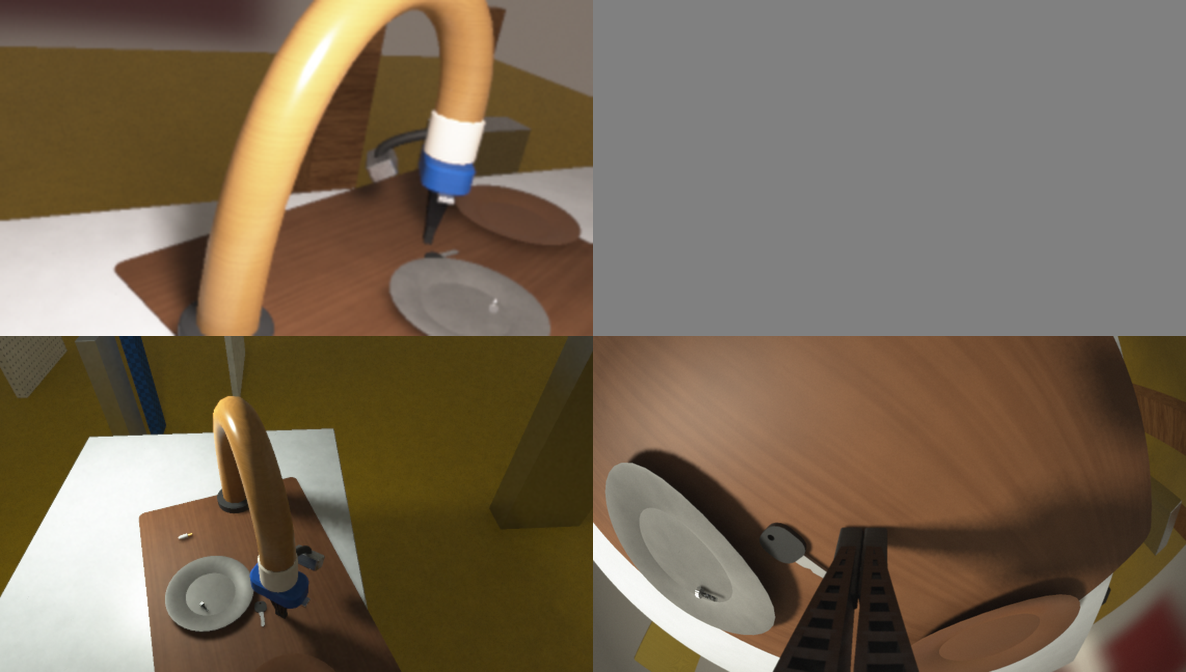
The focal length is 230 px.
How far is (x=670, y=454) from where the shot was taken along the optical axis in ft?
0.266

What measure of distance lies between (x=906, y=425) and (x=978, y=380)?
0.032 metres

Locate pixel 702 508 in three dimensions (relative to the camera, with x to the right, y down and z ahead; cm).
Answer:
(-10.4, 0.3, 10.0)

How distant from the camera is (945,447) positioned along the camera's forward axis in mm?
85

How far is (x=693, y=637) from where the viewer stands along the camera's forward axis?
0.246 m

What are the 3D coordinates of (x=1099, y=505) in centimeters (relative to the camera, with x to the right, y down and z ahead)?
(12.8, 0.1, 10.1)

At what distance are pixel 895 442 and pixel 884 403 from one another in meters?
0.015

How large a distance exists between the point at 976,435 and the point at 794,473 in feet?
0.245

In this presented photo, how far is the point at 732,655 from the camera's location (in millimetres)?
258

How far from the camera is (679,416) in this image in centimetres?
7.1

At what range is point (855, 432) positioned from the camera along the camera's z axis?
82 mm

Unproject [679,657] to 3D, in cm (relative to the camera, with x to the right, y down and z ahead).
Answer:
(-115.6, 84.5, 68.6)

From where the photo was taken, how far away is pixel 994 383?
0.233ft

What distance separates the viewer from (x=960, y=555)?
117 mm

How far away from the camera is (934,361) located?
0.223 ft
